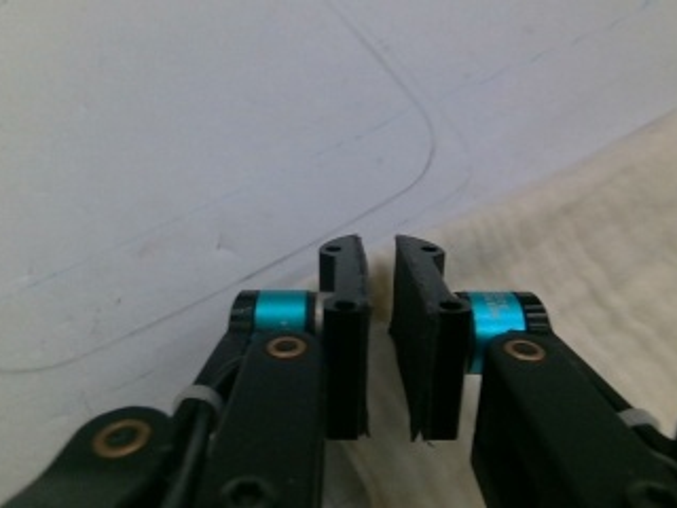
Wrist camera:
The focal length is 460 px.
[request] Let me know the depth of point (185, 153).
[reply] 13.4 cm or so.
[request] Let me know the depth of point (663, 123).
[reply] 15.4 cm or so.
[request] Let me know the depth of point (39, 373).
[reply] 10.3 cm or so.
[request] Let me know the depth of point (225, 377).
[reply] 7.1 cm or so.
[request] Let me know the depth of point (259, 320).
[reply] 8.2 cm or so.
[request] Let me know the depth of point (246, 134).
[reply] 13.8 cm or so.
